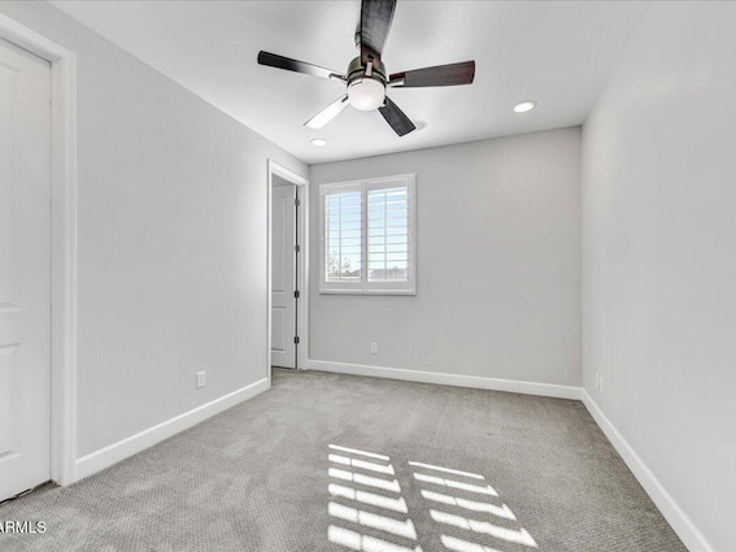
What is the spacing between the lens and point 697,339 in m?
1.36

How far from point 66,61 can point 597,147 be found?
356cm

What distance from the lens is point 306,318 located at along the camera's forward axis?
430 centimetres

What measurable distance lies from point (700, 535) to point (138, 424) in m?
2.95

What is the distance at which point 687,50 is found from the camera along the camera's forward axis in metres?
1.46

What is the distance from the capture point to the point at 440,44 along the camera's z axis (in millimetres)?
2100

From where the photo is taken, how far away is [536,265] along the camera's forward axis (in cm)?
339

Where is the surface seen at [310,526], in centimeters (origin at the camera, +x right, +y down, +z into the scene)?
(-26, 114, 157)

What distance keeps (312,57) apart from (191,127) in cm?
113

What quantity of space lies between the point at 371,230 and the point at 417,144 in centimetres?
105

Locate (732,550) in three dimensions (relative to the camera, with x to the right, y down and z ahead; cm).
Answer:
(123, 92, 116)

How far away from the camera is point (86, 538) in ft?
4.84

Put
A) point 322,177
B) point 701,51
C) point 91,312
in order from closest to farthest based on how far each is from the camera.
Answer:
point 701,51
point 91,312
point 322,177

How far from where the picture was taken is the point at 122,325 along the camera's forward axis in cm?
216

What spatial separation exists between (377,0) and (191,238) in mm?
2076

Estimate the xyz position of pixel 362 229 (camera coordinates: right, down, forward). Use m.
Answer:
(-0.06, -0.55, 4.05)

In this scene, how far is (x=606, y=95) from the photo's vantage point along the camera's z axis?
2.51 meters

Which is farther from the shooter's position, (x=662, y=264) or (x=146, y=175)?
(x=146, y=175)

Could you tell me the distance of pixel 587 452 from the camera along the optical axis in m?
2.24

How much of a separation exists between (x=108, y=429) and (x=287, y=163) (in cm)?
295

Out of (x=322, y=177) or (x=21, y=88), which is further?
(x=322, y=177)

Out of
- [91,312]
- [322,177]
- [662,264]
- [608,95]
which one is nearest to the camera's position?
[662,264]

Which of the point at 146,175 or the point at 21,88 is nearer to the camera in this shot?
the point at 21,88
